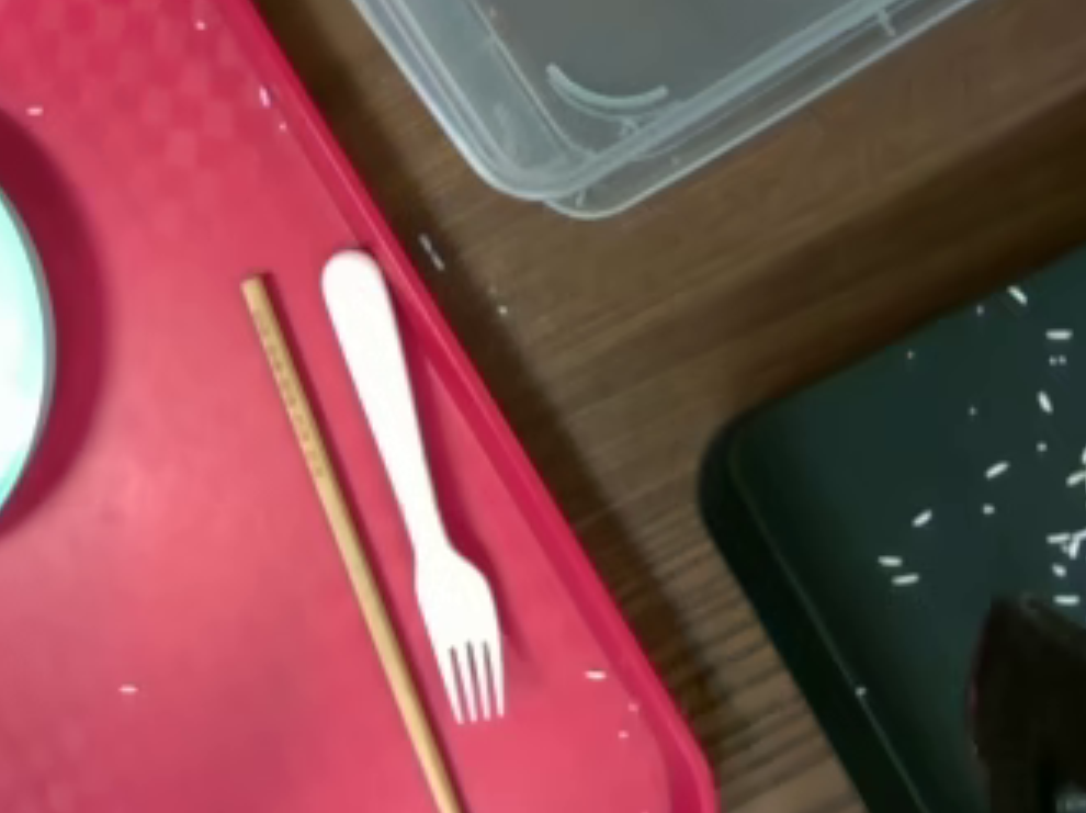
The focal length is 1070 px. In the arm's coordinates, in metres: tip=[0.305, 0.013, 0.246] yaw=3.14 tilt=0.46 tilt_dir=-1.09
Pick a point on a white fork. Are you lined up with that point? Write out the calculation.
White fork: pixel (459, 617)
Going straight down, the gripper lands at: (636, 340)
Offset right in the picture ≈ -0.057 m
Offset up in the picture ≈ -0.094 m
Picture right, in the arm's axes = (cos(yaw), sin(yaw)) = (cos(3.14), sin(3.14)) = (-1.000, 0.002)
Picture up, in the arm's axes = (-sin(yaw), cos(yaw)) = (-0.002, -1.000)
Move = offset right × picture right + offset up × picture up = -0.057 × (-1.000, 0.002) + (-0.094) × (-0.002, -1.000) = (0.057, 0.094) m
Target = tip + move = (0.305, 0.013) + (0.057, 0.094) = (0.362, 0.107) m
Length of the move = √(0.057² + 0.094²) = 0.110 m
Lined up (within 0.02 m)? 0.110 ≥ 0.02, so no
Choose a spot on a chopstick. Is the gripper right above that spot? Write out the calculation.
Chopstick: pixel (255, 284)
Going straight down, the gripper lands at: (636, 340)
Offset right in the picture ≈ -0.131 m
Offset up in the picture ≈ 0.016 m
Picture right, in the arm's axes = (cos(yaw), sin(yaw)) = (cos(3.14), sin(3.14)) = (-1.000, 0.002)
Picture up, in the arm's axes = (-sin(yaw), cos(yaw)) = (-0.002, -1.000)
Move = offset right × picture right + offset up × picture up = -0.131 × (-1.000, 0.002) + 0.016 × (-0.002, -1.000) = (0.131, -0.016) m
Target = tip + move = (0.305, 0.013) + (0.131, -0.016) = (0.436, -0.003) m
Length of the move = √(0.131² + (-0.016)²) = 0.132 m
Lined up (within 0.02 m)? 0.132 ≥ 0.02, so no
